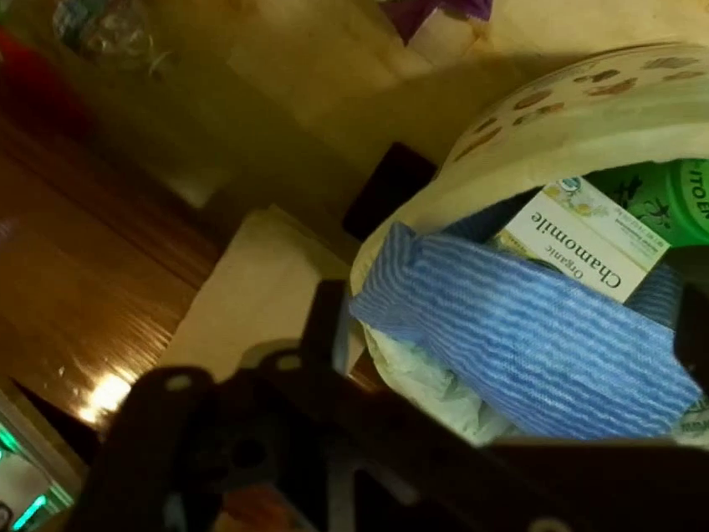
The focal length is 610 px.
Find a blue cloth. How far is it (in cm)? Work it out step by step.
Position in the image: (523, 333)
Edges: (384, 248), (698, 400)
Size in pixels = sqrt((698 - 384)^2 + (400 - 248)^2) = 349 px
Actual size: about 17.6 cm
Depth = focal length * actual size / size in pixels = 610 * 17.6 / 349 = 30.8 cm
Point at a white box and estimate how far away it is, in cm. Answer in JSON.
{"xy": [581, 240], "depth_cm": 36.0}
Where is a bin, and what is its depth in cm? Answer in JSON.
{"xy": [606, 129], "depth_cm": 28.0}
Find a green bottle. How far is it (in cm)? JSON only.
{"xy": [707, 204], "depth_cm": 33.0}
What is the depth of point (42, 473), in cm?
123.6
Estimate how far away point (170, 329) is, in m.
0.48
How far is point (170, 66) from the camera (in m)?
0.55
